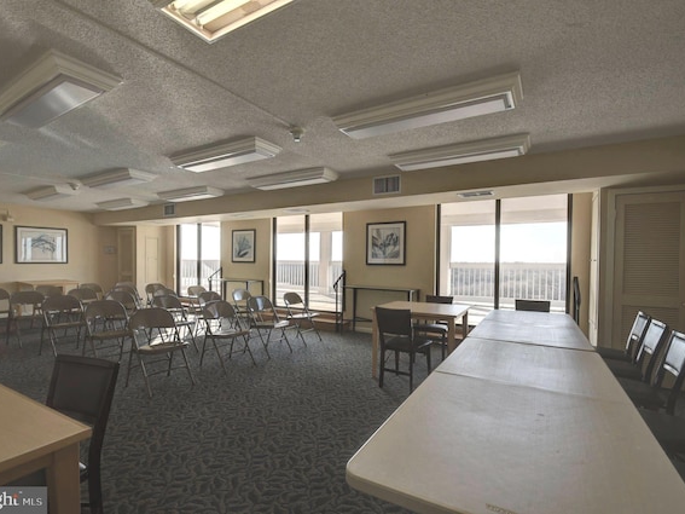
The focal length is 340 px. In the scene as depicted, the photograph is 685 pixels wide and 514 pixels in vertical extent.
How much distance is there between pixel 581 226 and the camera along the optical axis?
497cm

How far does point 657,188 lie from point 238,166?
4.81m

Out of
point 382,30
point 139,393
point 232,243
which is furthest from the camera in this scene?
point 232,243

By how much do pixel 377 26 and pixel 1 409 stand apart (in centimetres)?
232

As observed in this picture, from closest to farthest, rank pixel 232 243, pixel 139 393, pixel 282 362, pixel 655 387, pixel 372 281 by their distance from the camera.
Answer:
pixel 655 387 → pixel 139 393 → pixel 282 362 → pixel 372 281 → pixel 232 243

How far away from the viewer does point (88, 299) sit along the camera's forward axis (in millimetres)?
6599

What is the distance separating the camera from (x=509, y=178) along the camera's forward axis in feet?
12.6

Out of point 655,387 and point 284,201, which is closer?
point 655,387

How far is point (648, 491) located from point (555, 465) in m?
0.21

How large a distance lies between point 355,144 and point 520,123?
154cm

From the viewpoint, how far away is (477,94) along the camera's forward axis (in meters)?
2.20

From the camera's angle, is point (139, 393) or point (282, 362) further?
point (282, 362)

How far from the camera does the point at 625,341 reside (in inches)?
148

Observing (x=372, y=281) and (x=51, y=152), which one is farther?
(x=372, y=281)

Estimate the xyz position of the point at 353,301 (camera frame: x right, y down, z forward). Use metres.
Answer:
(0.22, 0.88, 6.75)

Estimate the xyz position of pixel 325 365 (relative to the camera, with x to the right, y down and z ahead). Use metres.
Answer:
(-0.21, 1.38, 4.39)

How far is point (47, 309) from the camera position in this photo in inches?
193

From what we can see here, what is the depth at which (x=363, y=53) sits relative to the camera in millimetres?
1962

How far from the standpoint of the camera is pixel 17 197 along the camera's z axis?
270 inches

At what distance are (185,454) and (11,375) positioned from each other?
2971 mm

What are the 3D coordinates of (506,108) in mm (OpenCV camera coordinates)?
(1120, -1011, 2318)

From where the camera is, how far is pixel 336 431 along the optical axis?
8.92 ft

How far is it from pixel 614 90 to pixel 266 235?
22.0 feet
